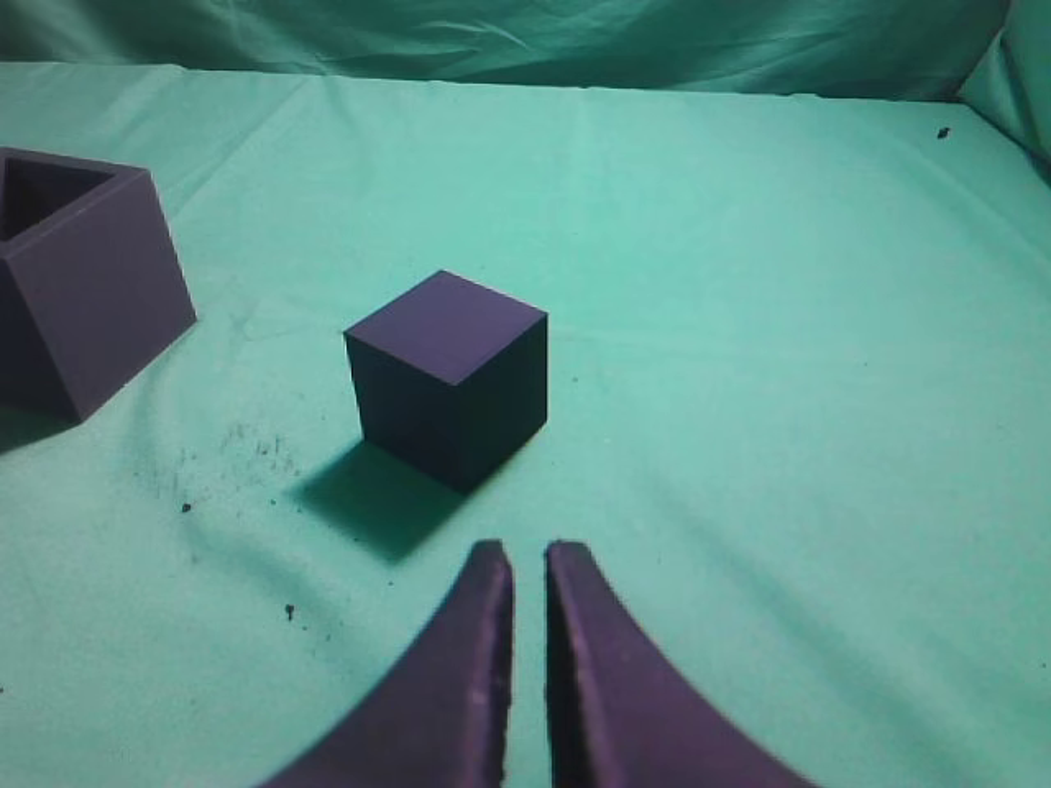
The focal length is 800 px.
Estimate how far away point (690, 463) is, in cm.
30.7
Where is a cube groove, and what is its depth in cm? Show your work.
Position in the image: (74, 278)
Endpoints: (98, 161), (98, 409)
Size in the image = 409 - 161 = 248 px
True size ~ 10.3 cm
Depth = focal length * true size / size in the image = 800 * 10.3 / 248 = 33.2 cm
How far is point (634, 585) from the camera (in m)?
0.263
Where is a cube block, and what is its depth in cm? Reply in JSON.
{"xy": [445, 376], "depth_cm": 27.0}
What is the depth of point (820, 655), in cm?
24.3
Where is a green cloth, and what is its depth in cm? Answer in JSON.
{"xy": [789, 327], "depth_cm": 37.8}
